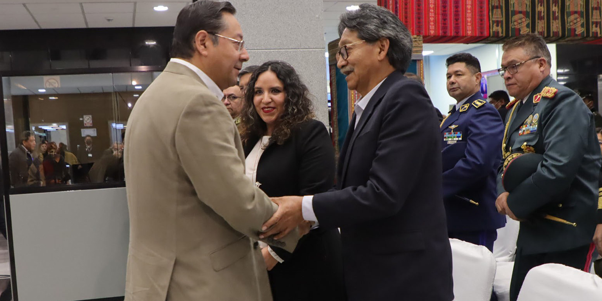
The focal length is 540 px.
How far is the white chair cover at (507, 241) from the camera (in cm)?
331.6
